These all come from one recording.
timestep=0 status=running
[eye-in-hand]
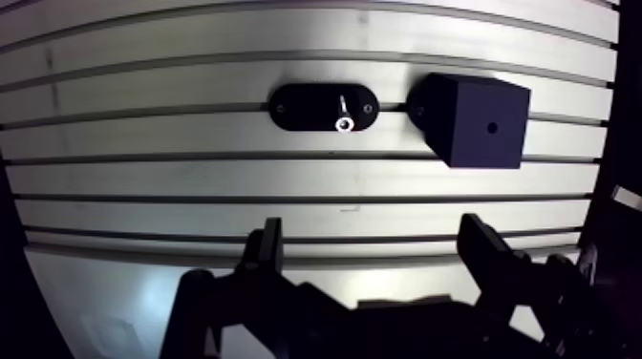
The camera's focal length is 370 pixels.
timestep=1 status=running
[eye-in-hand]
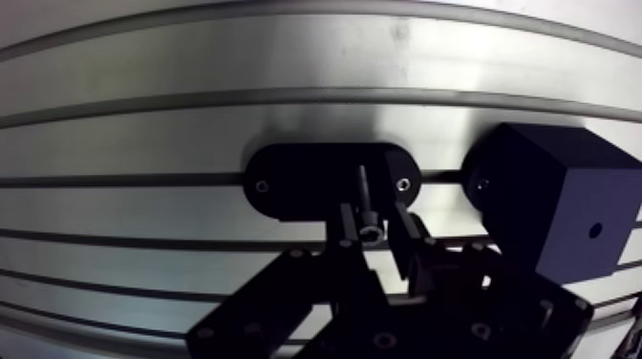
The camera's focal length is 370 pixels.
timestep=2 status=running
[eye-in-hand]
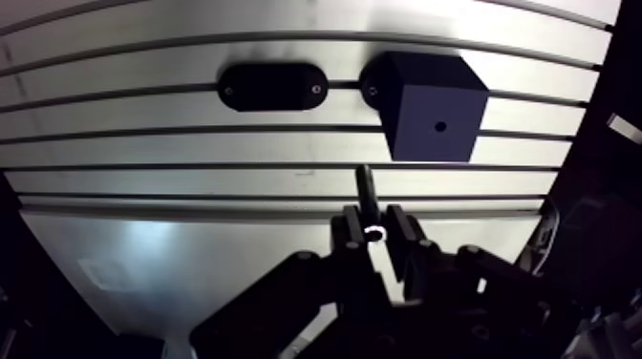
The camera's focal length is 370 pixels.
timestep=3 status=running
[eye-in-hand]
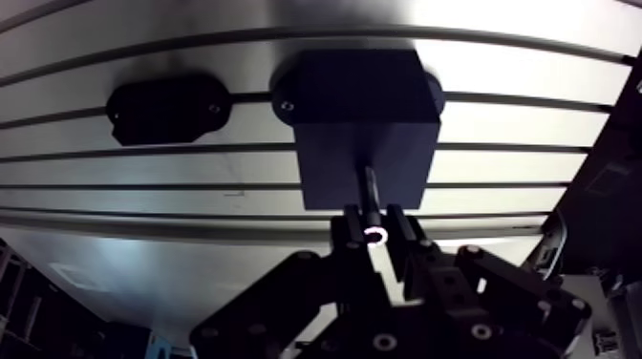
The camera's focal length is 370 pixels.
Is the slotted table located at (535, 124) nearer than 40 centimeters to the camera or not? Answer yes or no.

Yes

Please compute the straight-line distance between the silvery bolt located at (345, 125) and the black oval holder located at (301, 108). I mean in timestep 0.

~5.0 centimeters

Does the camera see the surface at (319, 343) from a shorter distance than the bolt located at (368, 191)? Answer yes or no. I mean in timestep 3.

Yes

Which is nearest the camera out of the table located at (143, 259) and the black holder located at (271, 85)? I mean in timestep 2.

The black holder

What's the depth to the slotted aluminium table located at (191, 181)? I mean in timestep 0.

~38.3 centimeters

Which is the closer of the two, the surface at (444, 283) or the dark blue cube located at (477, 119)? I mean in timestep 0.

The dark blue cube located at (477, 119)

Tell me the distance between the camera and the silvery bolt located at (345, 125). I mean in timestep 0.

~30.8 centimeters

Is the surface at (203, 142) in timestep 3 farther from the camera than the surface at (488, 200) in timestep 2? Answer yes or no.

No

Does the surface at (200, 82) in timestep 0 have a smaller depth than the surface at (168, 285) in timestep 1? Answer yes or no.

No

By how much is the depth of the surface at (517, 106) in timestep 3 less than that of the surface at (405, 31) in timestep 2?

6.0 centimeters

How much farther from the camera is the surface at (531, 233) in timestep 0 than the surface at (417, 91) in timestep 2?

14.4 centimeters

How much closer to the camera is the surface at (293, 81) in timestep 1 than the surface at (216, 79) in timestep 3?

4.9 centimeters

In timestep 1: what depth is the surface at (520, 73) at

~18.8 centimeters

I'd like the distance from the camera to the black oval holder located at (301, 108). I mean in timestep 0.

~33.5 centimeters

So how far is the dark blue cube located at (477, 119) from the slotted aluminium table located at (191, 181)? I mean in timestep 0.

~29.0 centimeters

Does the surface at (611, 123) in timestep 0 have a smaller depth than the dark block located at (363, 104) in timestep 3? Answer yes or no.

No

